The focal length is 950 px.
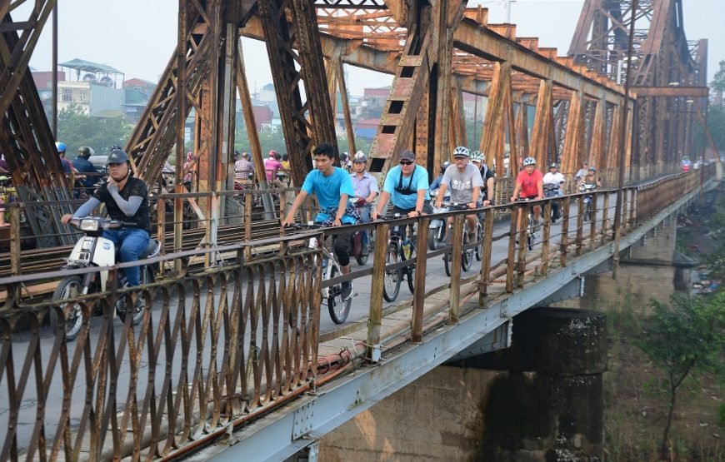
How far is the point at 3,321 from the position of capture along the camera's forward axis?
133 inches

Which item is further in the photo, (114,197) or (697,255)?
(697,255)

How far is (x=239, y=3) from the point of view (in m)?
12.8

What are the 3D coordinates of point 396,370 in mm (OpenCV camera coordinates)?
(268, 1106, 7551)

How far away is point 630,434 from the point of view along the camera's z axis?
24672mm

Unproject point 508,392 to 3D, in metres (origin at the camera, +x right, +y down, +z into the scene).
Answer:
(2.38, 2.63, 15.47)

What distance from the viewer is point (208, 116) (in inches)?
472

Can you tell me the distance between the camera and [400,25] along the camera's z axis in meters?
14.7

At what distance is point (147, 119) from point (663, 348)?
1814cm

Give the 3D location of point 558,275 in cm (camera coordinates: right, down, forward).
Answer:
(280, 64, 1357)

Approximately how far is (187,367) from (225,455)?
2.03 feet

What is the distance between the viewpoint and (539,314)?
1619cm

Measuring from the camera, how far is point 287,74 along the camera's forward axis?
478 inches

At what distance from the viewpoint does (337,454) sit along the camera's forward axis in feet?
49.1

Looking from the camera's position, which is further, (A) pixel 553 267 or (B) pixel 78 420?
(A) pixel 553 267

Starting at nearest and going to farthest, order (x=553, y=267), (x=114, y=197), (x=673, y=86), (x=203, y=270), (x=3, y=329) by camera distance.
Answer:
(x=3, y=329)
(x=203, y=270)
(x=114, y=197)
(x=553, y=267)
(x=673, y=86)

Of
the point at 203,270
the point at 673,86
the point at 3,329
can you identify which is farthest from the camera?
the point at 673,86

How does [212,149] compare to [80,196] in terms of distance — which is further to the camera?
[80,196]

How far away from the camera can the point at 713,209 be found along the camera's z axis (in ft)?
213

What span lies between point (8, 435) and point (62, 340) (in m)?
0.41

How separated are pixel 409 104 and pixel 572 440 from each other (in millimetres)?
6070

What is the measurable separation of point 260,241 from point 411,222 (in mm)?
2500

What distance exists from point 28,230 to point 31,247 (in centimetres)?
31
